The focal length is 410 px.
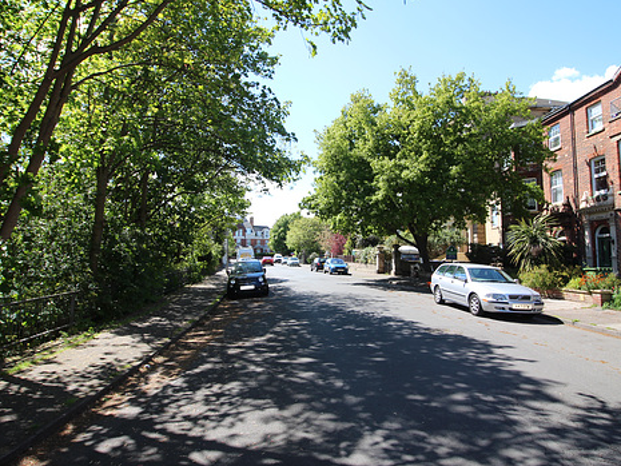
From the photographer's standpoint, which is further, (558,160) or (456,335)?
(558,160)

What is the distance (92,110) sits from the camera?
1134 centimetres

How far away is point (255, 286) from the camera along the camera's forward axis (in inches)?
716

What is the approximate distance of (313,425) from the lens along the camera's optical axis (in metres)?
4.26

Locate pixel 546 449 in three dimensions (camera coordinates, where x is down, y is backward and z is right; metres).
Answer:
(1.93, -3.63, 2.11)

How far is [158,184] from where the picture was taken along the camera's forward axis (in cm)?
1786

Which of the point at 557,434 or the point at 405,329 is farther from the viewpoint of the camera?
the point at 405,329

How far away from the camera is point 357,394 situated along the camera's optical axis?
5135 millimetres

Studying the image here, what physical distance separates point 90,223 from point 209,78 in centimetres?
586

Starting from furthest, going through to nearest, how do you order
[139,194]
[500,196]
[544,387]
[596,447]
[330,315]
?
[500,196]
[139,194]
[330,315]
[544,387]
[596,447]

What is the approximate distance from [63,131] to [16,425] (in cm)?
768

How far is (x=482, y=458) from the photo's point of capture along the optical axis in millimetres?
3473

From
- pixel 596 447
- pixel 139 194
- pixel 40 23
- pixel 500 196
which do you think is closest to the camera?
pixel 596 447

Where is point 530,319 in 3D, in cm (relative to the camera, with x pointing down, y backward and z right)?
(248, -1158, 630)

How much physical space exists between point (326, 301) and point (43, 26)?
11855mm

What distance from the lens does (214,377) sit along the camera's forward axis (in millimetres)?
6228

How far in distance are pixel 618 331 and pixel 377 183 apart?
14028 millimetres

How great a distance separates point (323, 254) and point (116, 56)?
64.5 m

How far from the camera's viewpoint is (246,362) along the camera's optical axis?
276 inches

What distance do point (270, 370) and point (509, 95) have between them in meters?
21.4

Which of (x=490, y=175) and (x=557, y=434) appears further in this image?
(x=490, y=175)

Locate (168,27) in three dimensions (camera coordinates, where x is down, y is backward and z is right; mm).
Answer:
(-4865, -9836, -3334)

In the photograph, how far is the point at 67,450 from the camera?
403 cm
